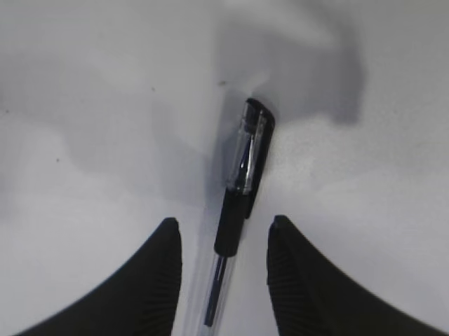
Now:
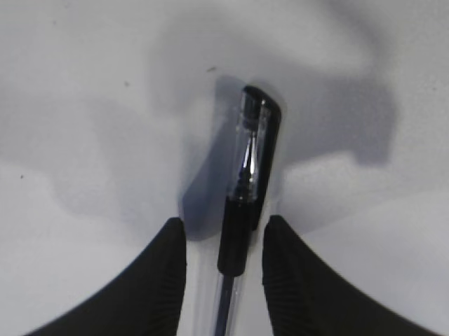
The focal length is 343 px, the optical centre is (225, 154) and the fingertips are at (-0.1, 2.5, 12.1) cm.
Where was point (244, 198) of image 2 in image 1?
[241, 188]
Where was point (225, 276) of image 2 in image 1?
[220, 257]
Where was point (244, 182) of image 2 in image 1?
[242, 175]
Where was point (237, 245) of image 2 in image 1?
[232, 231]
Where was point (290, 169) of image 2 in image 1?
[277, 168]
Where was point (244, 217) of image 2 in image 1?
[240, 206]
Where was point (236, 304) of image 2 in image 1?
[227, 284]
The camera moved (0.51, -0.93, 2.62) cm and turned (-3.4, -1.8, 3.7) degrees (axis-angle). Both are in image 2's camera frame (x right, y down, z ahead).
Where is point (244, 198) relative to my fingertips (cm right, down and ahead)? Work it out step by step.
Same point in image 1: (241, 188)
Lens distortion: small
Without the rotation = (241, 188) rotated by (3.4, 1.8, -3.7) degrees = (253, 166)
Disparity in y = 166 - 198 = -32 px
Pixels from centre = 166 - 154 = 12 px
Depth = (focal length * move down - pixels from centre * move ahead) / disparity = (343 * (-0.93) - 12 * 2.62) / (-32) = (-318.99 - 31.44) / (-32) = -350.43 / (-32) = 11.0 cm
Right of the camera = (x - centre x) * depth / focal length = (244 - 225) * 11.0 / 343 = 0.6 cm
Down from the camera = (y - centre y) * depth / focal length = (198 - 154) * 11.0 / 343 = 1.4 cm
From the fingertips = (right, down, depth) - fingertips = (0.6, 1.4, 11.0) - (-0.1, 2.5, 12.1) = (0.7, -1.1, -1.1) cm
Would closing now pinch that exact spot? maybe
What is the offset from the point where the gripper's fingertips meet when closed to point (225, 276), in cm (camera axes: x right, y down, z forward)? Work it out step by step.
Same point in image 1: (220, 257)
Lens distortion: small
Without the rotation = (220, 257) rotated by (3.4, 1.8, -3.7) degrees = (237, 235)
Disparity in y = 235 - 276 = -41 px
Pixels from centre = 235 - 154 = 81 px
Depth = (focal length * move down - pixels from centre * move ahead) / disparity = (343 * (-0.93) - 81 * 2.62) / (-41) = (-318.99 - 212.22) / (-41) = -531.21 / (-41) = 13.0 cm
Right of the camera = (x - centre x) * depth / focal length = (225 - 225) * 13.0 / 343 = 0.0 cm
Down from the camera = (y - centre y) * depth / focal length = (276 - 154) * 13.0 / 343 = 4.6 cm
From the fingertips = (right, down, depth) - fingertips = (0.0, 4.6, 13.0) - (-0.1, 2.5, 12.1) = (0.1, 2.1, 0.9) cm
Would closing now pinch that exact spot? no
